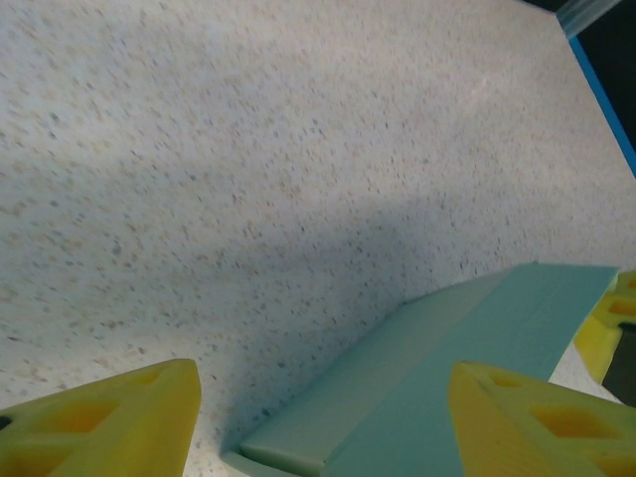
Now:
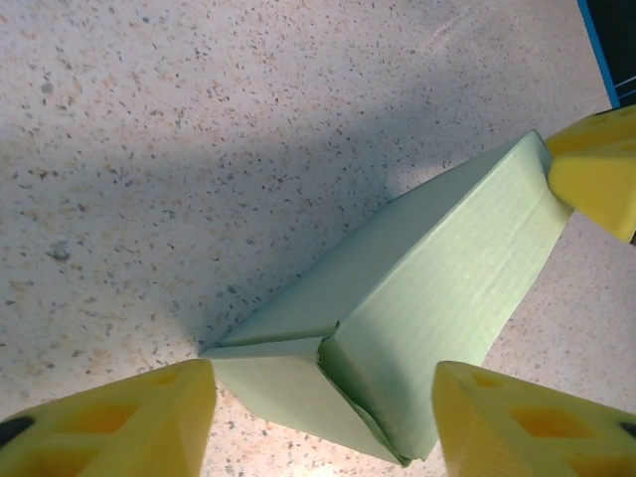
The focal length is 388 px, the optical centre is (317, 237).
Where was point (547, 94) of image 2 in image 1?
[562, 177]
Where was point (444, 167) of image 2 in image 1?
[461, 268]
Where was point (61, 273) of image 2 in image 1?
hidden
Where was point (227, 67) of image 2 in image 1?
[259, 206]
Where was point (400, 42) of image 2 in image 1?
[414, 154]
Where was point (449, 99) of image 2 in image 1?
[463, 200]
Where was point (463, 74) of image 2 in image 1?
[476, 173]
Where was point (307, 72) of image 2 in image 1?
[329, 198]
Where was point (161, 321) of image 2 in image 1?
[205, 448]
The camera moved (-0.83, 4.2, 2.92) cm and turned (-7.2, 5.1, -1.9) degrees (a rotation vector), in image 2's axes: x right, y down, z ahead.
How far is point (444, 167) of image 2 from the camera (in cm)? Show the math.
Match in image 1: (461, 268)
Lens distortion: small
Corrected for the turn = (461, 268) rotated by (7.2, -5.1, 1.9) degrees = (422, 223)
Shift in y = 223 − 167 = 56 px
Pixels from centre = 223 − 237 = -14 px
Depth = (focal length × move down − pixels from centre × move ahead) ÷ shift = (388 × 4.2 − (-14) × 2.92) ÷ 56 = (1629.6 − (-40.88)) ÷ 56 = 1670.48 ÷ 56 = 29.8 cm
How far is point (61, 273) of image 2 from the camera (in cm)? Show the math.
Match in image 1: hidden, so can't triangulate
Depth ≈ 15.2 cm
